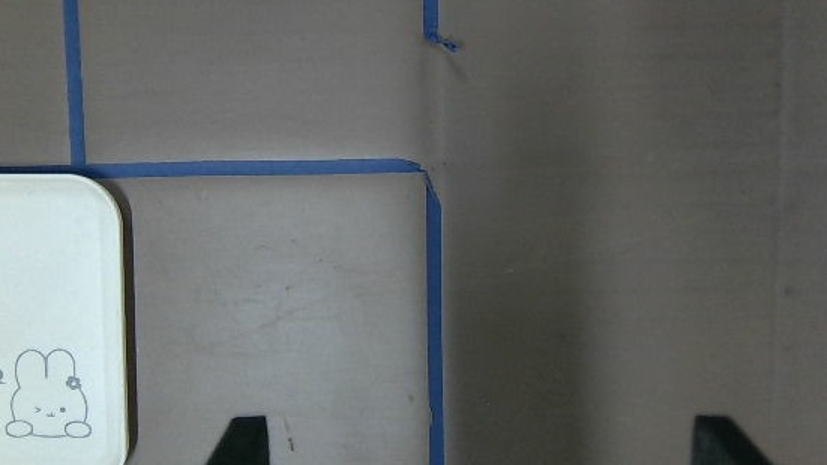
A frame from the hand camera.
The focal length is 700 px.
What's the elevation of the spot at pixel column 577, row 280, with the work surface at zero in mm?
Around 0 mm

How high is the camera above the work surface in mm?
Around 476 mm

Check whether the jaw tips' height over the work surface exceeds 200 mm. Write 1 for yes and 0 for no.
1

